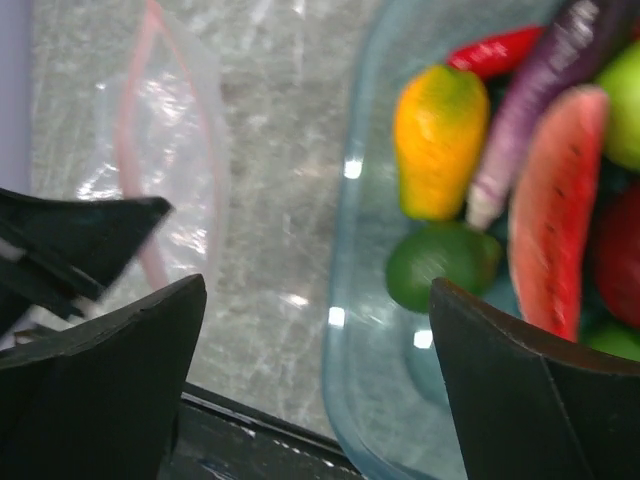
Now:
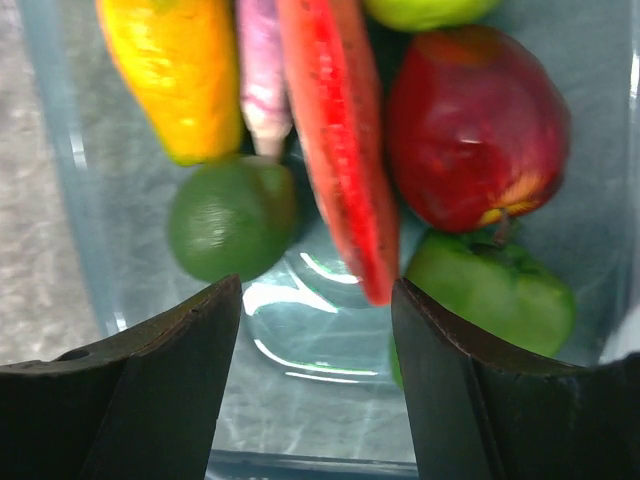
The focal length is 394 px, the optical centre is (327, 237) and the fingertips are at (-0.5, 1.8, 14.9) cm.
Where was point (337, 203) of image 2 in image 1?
[542, 280]
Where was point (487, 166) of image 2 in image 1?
out of view
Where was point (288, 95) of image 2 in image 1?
[512, 190]
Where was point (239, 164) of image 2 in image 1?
[463, 230]
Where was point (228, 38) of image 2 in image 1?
[480, 141]
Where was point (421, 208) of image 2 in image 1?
[612, 302]
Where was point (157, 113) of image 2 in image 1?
[413, 180]
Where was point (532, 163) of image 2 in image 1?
out of view
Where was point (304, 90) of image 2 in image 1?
[538, 195]
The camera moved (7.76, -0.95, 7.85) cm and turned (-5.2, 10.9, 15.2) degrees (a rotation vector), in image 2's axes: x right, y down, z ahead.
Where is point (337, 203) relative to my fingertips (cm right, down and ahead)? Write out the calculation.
In image 1: (542, 280)
Lens distortion: small
Without the rotation = (542, 280) rotated by (5.2, -10.9, -15.2) degrees = (452, 199)
Disparity in x = 452 − 337 = 115 px
Pixels from centre = 452 − 327 = 125 px
Depth = (focal length × move right − pixels from centre × move ahead) ÷ disparity = (394 × 7.76 − 125 × 7.85) ÷ 115 = (3057.44 − 981.25) ÷ 115 = 2076.19 ÷ 115 = 18.1 cm
Right of the camera = (x − centre x) × depth ÷ focal length = (337 − 327) × 18.1 ÷ 394 = 0.5 cm
Down from the camera = (y − centre y) × depth ÷ focal length = (203 − 237) × 18.1 ÷ 394 = -1.6 cm
From the fingertips = (right, down, depth) − fingertips = (0.5, -1.6, 18.1) − (-0.5, 1.8, 14.9) = (1.0, -3.4, 3.2) cm
Between the fingers? no
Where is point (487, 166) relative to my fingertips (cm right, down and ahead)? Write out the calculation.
In image 1: out of view, so can't triangulate
Depth by eye ≈ 14.5 cm
Right of the camera = (x − centre x) × depth ÷ focal length = (487 − 327) × 14.5 ÷ 394 = 5.9 cm
Down from the camera = (y − centre y) × depth ÷ focal length = (166 − 237) × 14.5 ÷ 394 = -2.6 cm
From the fingertips = (right, down, depth) − fingertips = (5.9, -2.6, 14.5) − (-0.5, 1.8, 14.9) = (6.4, -4.4, -0.4) cm
Between the fingers? no
